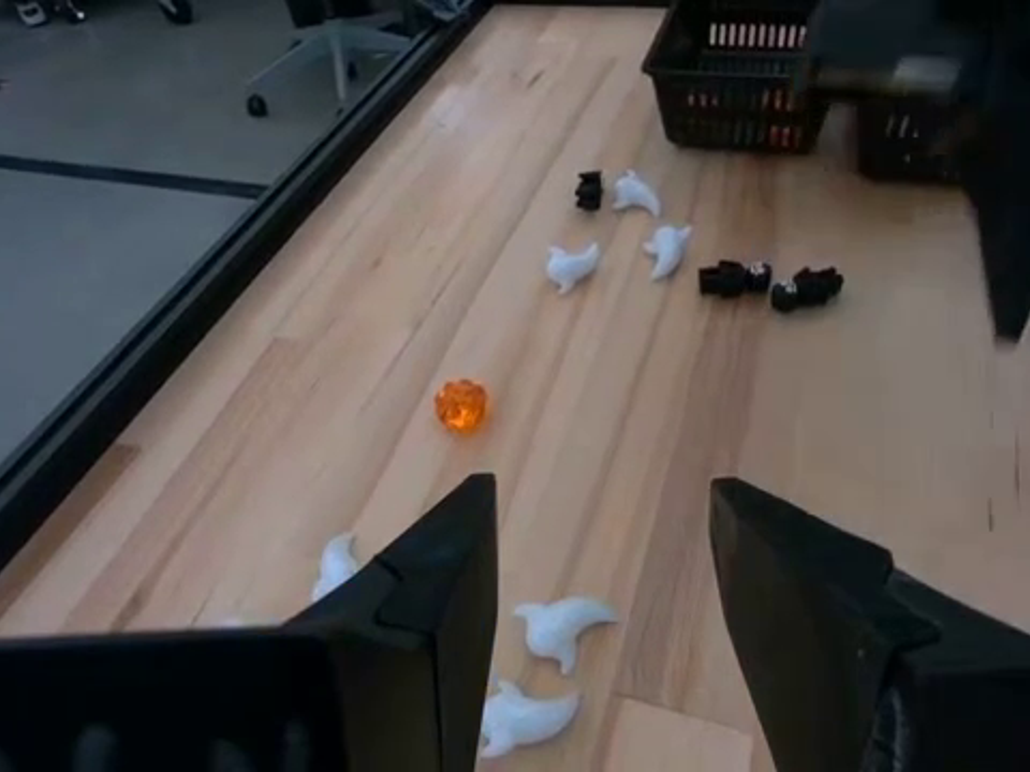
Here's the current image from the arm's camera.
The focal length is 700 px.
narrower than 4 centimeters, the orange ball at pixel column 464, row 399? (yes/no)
Yes.
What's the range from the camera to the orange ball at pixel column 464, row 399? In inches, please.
Approximately 11.8 inches.
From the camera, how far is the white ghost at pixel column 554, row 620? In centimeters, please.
Approximately 23.8 centimeters.
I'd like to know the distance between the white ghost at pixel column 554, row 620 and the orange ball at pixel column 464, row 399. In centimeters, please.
Approximately 10.5 centimeters.
